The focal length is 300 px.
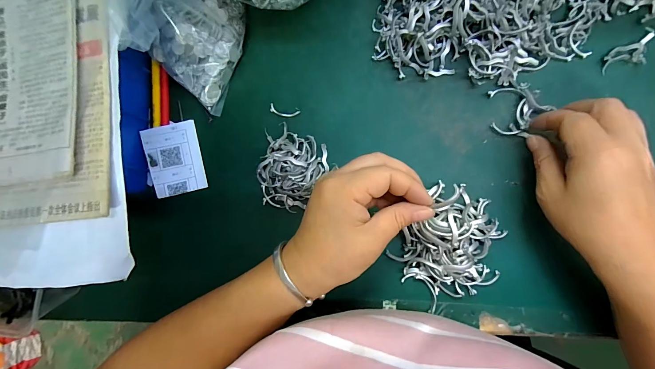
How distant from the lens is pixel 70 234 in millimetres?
242

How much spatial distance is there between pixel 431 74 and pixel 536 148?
0.118 m

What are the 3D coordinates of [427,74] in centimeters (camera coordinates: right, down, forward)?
(10.0, -11.1, 29.9)

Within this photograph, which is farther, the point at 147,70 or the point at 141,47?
the point at 147,70

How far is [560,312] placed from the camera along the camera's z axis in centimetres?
26.8

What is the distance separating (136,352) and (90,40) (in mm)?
247

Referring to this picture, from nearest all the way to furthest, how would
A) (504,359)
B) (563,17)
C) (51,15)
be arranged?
1. (504,359)
2. (51,15)
3. (563,17)

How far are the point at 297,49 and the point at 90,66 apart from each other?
18.3 cm

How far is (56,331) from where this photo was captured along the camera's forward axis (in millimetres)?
1144

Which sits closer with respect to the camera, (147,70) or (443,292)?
(443,292)

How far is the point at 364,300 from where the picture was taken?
28.6 cm

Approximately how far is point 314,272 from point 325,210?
0.043m

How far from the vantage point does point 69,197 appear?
22.7 cm

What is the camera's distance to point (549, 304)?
0.882 feet

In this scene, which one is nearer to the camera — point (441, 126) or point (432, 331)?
point (432, 331)

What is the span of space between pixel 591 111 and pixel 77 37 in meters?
0.406

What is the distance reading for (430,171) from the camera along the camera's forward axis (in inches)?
11.44

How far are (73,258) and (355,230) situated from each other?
9.27 inches

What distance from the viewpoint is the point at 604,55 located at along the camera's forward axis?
0.924ft

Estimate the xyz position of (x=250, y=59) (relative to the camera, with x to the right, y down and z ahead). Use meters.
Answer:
(-0.083, -0.134, 0.319)

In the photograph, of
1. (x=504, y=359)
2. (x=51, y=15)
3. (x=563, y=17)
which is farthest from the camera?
(x=563, y=17)

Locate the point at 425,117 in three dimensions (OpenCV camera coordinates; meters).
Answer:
(0.098, -0.067, 0.297)

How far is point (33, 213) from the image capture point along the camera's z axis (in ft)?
0.765
